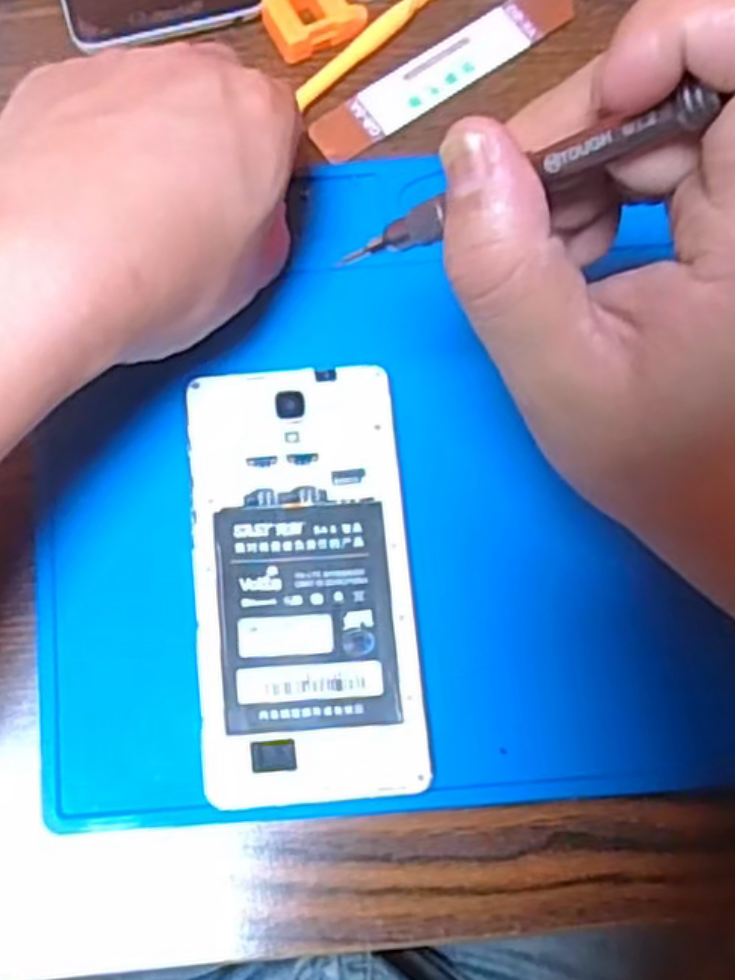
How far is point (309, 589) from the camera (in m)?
0.31
